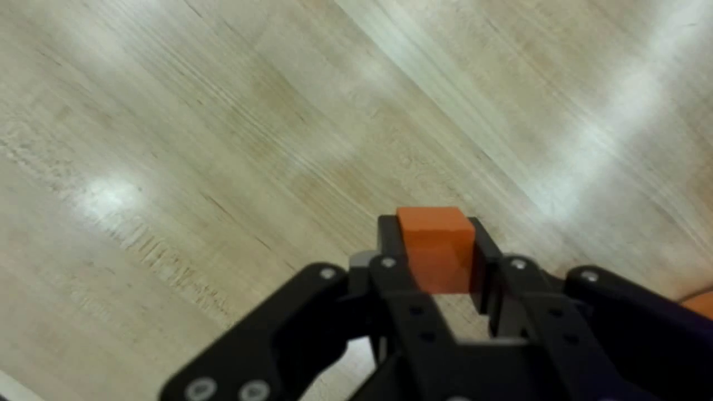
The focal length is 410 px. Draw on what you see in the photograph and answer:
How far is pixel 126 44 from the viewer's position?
0.249 meters

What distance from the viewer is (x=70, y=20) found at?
0.805 ft

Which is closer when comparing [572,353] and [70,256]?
[572,353]

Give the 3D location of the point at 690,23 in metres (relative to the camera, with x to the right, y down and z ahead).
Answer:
(0.207, -0.111, 0.254)

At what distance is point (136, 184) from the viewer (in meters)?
0.267

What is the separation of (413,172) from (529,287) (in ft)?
0.527

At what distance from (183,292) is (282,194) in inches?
3.88

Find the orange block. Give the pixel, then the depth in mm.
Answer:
[437, 253], 151 mm

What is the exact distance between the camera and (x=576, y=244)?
282mm

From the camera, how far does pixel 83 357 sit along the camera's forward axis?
29.0 cm

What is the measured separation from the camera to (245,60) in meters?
0.252

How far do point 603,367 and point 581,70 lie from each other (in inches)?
9.26

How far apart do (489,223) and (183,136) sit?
0.687 feet

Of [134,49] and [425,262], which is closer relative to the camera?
[425,262]

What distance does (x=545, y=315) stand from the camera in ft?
0.312

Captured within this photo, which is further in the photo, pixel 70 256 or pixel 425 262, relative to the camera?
pixel 70 256

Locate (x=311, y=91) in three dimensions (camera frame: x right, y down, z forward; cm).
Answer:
(-2.9, -6.9, 25.7)

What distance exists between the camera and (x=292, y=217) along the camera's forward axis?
27.4cm
